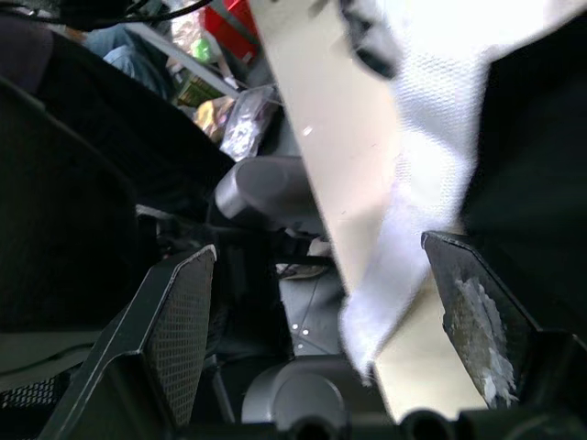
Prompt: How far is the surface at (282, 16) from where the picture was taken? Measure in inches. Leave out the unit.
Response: 10.7

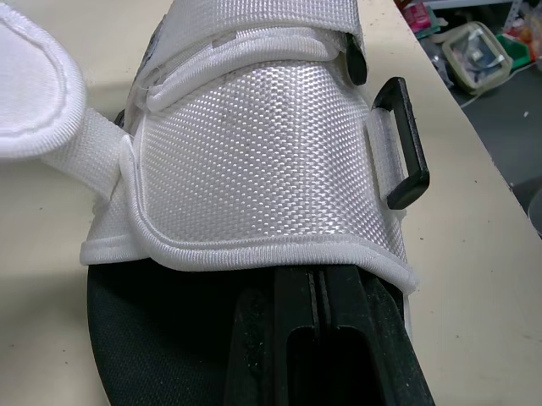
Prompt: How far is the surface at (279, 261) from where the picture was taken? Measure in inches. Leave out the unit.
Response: 2.7

